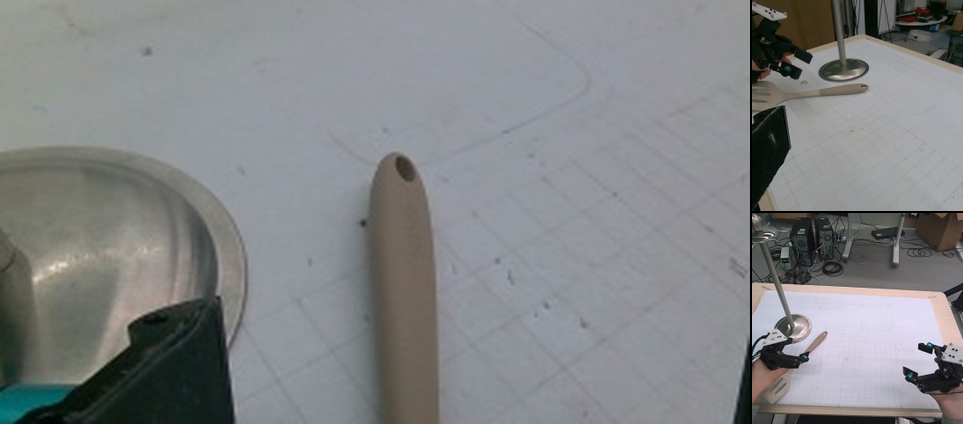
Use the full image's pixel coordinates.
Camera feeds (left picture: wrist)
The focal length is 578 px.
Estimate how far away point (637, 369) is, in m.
0.193
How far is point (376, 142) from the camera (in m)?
0.253
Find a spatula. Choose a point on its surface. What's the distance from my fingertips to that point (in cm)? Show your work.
Where the fingertips would meet: pixel (477, 329), depth: about 11.2 cm
Spatula: pixel (413, 376), depth: about 17.4 cm
Forward = object depth - fingertip depth = 17.4 - 11.2 = 6.2 cm
Right of the fingertips: about -1.4 cm
Down from the fingertips: about 1.8 cm
Straight-line distance = sqrt(forward^2 + right^2 + down^2) = sqrt(6.2^2 + (-1.4)^2 + 1.8^2) = 6.6 cm
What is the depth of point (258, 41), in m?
0.296
